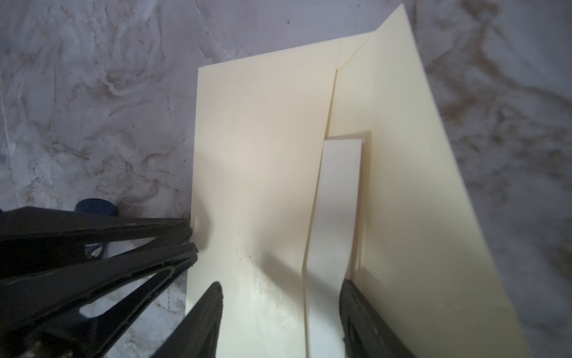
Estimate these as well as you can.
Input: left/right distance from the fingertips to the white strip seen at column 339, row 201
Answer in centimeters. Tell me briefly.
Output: Probably 3.0 centimetres to the right.
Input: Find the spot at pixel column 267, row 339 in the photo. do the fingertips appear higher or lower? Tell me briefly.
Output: The fingertips are higher in the photo.
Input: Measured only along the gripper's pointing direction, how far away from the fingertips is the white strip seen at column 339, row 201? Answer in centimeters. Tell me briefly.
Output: The white strip seen at column 339, row 201 is 2.0 centimetres ahead.
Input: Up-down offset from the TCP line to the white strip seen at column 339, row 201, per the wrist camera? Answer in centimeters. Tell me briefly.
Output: Go 3.3 centimetres up.
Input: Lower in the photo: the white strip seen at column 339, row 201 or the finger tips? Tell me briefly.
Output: The finger tips are lower in the photo.
